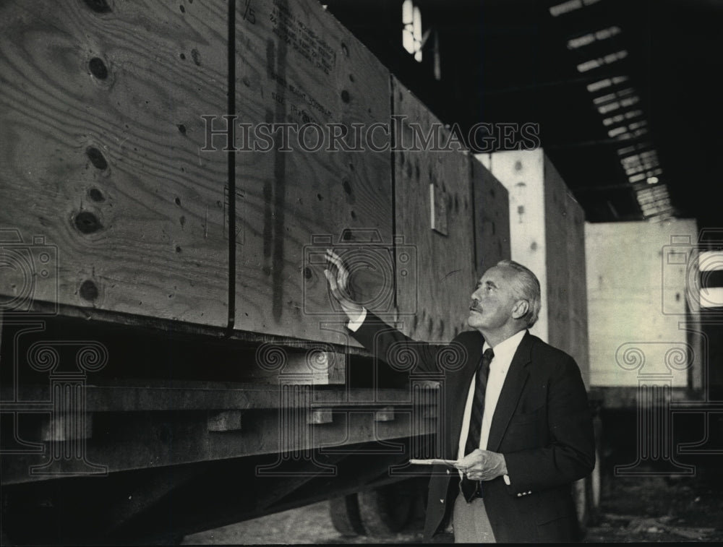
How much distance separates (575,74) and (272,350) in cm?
1037

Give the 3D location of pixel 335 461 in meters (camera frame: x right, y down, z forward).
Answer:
(-0.13, 0.91, 4.31)

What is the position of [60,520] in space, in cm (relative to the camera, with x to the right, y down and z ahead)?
(-101, 83, 298)

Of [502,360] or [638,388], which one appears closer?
[502,360]

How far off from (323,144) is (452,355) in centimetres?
98

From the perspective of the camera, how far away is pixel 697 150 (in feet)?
54.1

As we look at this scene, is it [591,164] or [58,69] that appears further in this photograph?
[591,164]

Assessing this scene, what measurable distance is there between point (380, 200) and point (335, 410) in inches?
39.9

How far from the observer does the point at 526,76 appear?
12047mm

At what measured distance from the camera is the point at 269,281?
2.95m

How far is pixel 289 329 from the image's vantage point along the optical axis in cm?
309

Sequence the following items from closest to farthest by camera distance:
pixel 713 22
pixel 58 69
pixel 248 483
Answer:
1. pixel 58 69
2. pixel 248 483
3. pixel 713 22

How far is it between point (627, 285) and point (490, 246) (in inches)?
219

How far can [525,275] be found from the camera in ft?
10.8

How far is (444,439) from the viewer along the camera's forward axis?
346 cm

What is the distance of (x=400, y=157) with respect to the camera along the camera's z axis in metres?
4.28

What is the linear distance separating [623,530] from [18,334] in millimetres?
8055

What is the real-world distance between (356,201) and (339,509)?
16.0 ft

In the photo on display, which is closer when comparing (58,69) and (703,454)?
(58,69)

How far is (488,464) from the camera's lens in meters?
2.90

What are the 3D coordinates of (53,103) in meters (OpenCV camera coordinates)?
(-0.72, -0.40, 2.08)

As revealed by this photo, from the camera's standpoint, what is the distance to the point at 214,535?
9.00m

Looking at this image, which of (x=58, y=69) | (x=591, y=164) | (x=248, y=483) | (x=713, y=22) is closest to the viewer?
(x=58, y=69)
